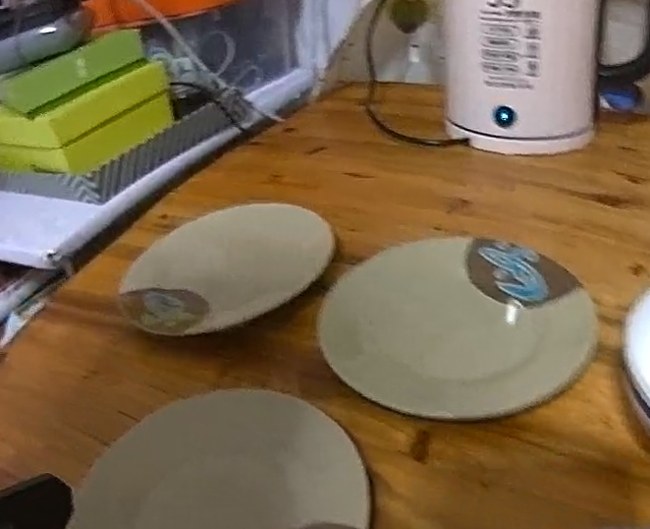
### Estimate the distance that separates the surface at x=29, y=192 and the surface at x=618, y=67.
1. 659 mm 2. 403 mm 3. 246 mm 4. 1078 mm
1

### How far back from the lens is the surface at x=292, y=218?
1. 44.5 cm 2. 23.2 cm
1

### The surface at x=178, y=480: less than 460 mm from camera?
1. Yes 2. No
1

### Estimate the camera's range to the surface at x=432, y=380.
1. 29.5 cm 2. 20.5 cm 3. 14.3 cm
1

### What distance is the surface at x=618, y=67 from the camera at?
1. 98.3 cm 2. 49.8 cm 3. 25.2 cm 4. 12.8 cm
2

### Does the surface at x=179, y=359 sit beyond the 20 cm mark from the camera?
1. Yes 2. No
1

